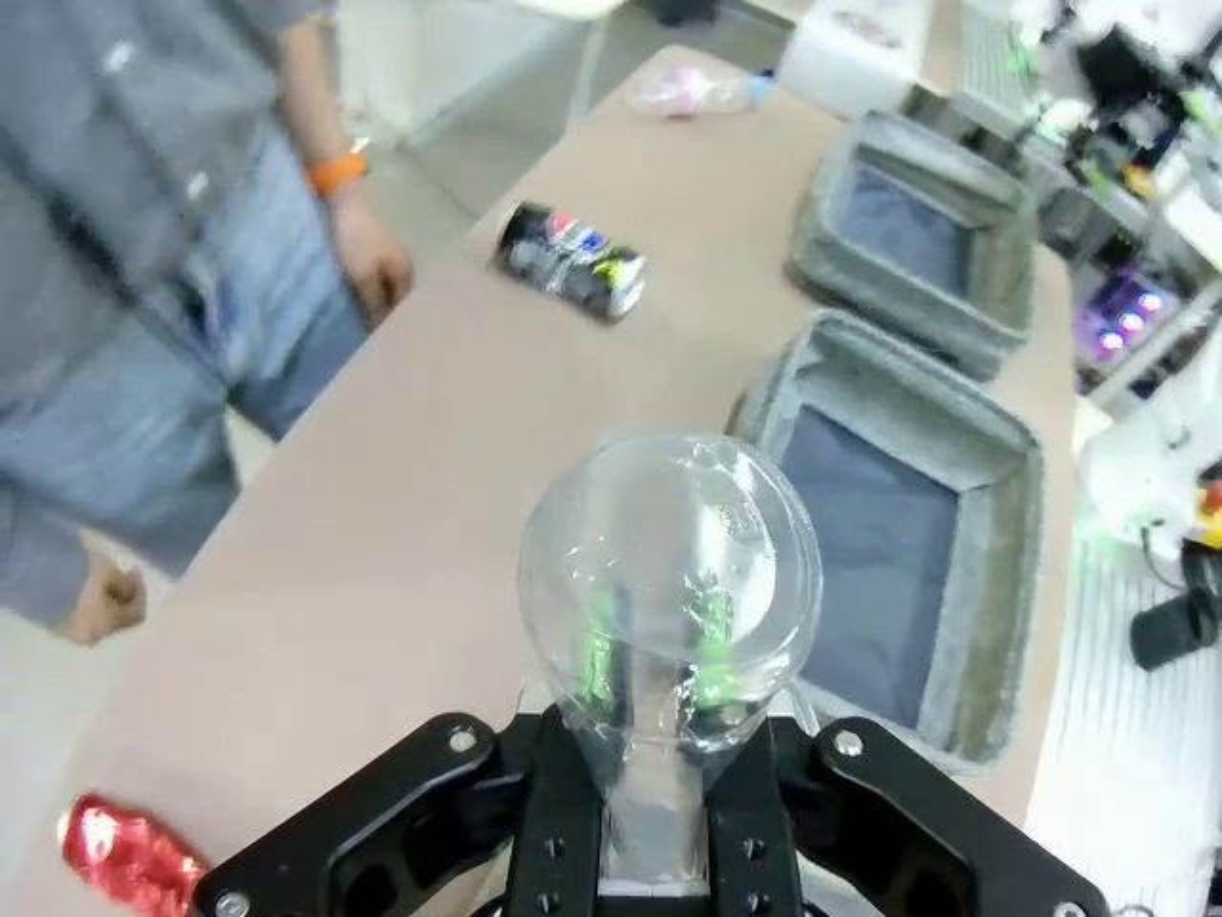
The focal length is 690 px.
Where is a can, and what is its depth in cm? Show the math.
Location: (548, 249)
Endpoints: (505, 227), (640, 295)
Size in the image = √((640 − 505)² + (295 − 227)²) = 151 px
True size ≈ 11.7 cm
Distance = focal length × true size / size in the image = 690 × 11.7 / 151 = 53.5 cm
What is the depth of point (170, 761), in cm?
31.8
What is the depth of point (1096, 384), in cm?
187.0
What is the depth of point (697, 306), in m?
0.558
